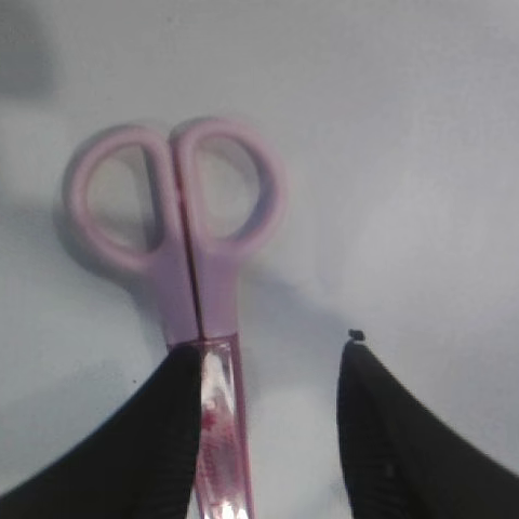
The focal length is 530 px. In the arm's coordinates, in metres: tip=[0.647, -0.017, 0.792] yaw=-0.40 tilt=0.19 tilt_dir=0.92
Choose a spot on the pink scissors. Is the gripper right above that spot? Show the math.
Pink scissors: at (180, 233)
Where the gripper would land: (265, 342)
Error right in the image ≈ -0.023 m
Error up in the image ≈ 0.031 m
Image right, in the arm's axes = (cos(yaw), sin(yaw)) = (cos(-0.40), sin(-0.40)) = (0.921, -0.389)
Image up, in the arm's axes = (-sin(yaw), cos(yaw)) = (0.389, 0.921)
Move = error right × image right + error up × image up = -0.023 × (0.921, -0.389) + 0.031 × (0.389, 0.921) = (-0.009, 0.037) m
Goal = tip + move = (0.647, -0.017) + (-0.009, 0.037) = (0.638, 0.020) m
Distance to move = √((-0.009)² + 0.037²) = 0.038 m
Lined up (within 0.02 m)? 0.038 ≥ 0.02, so no
